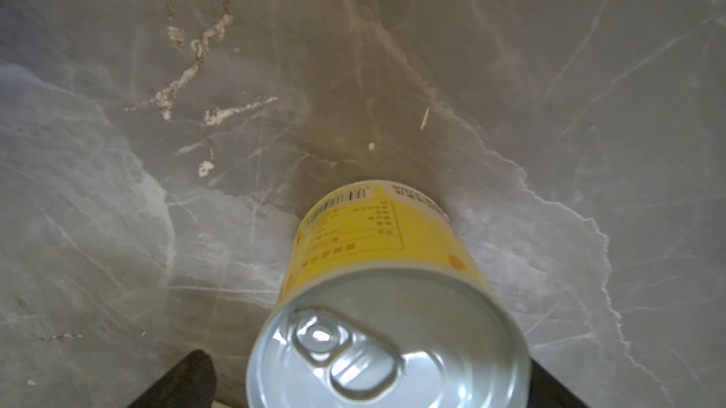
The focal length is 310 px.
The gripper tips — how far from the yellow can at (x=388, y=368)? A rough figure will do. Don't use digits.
two centimetres
